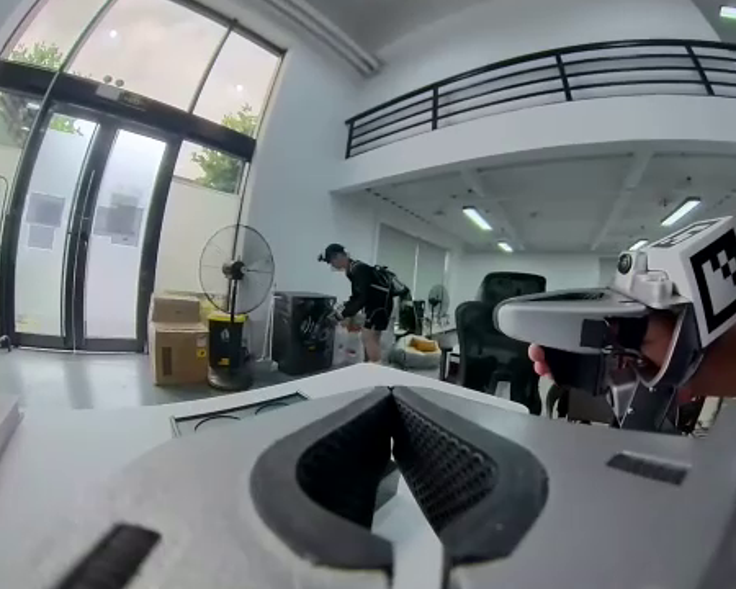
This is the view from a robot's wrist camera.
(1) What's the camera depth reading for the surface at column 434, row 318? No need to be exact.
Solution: About 5.8 meters
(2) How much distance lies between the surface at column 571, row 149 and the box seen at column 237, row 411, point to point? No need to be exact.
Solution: About 2.9 meters
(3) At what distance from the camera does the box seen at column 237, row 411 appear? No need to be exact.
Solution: About 0.4 meters
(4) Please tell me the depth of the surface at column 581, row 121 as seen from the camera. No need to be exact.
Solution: About 1.4 meters
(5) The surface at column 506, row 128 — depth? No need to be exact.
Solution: About 1.9 meters
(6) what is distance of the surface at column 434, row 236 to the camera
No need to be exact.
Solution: About 6.1 meters
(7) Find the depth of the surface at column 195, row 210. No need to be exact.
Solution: About 2.6 meters
